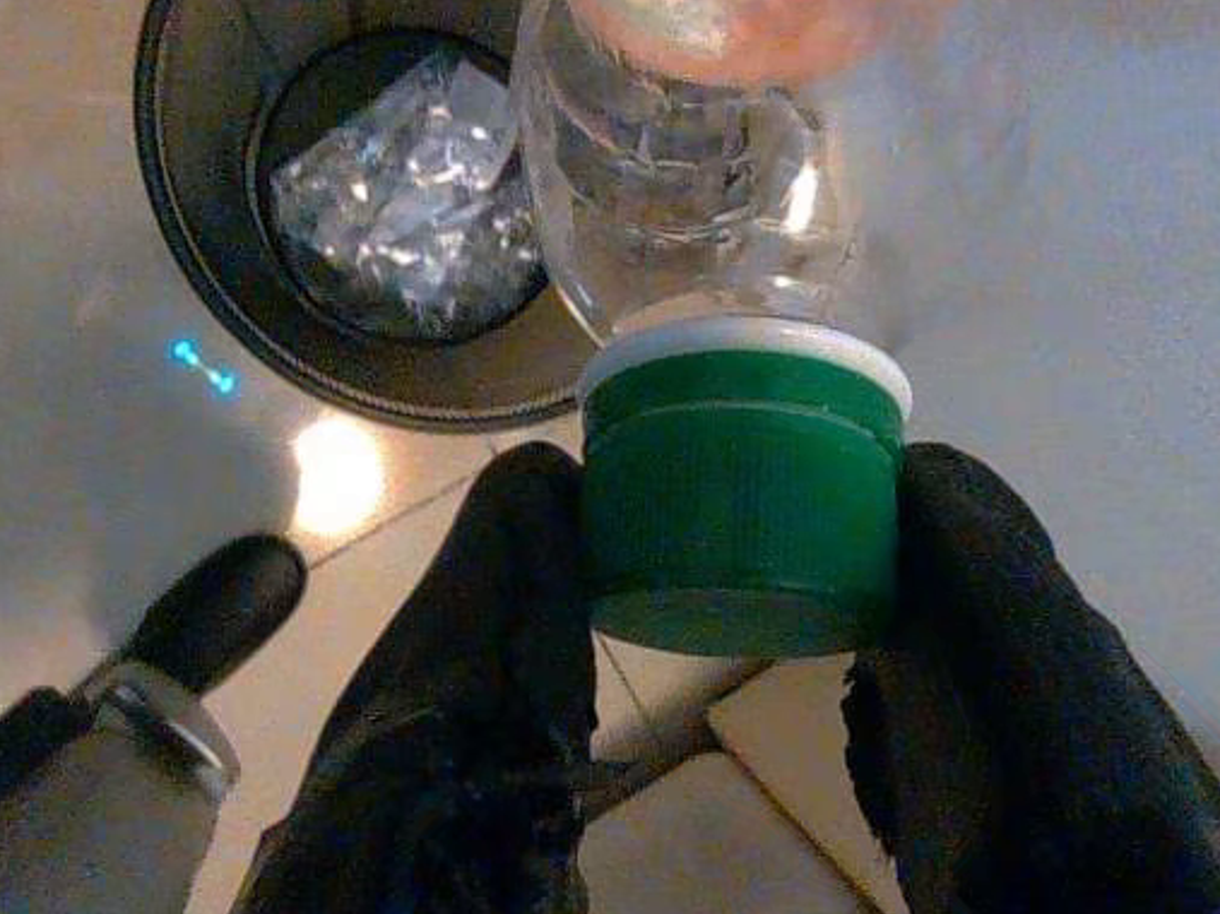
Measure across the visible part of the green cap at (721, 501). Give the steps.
True size ≈ 2.7 cm
Endpoints: (583, 498), (895, 506)
Apparent size = sqrt((895 - 583)^2 + (506 - 498)^2) = 312 px
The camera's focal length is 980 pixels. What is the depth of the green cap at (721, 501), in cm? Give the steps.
Depth = focal length * true size / apparent size = 980 * 2.7 / 312 = 8.5 cm
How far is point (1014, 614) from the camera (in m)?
0.07
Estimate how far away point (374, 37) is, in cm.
58.4
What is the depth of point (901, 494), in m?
0.09
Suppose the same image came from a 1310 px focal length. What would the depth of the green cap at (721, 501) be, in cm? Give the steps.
Depth = focal length * true size / apparent size = 1310 * 2.7 / 312 = 11.3 cm
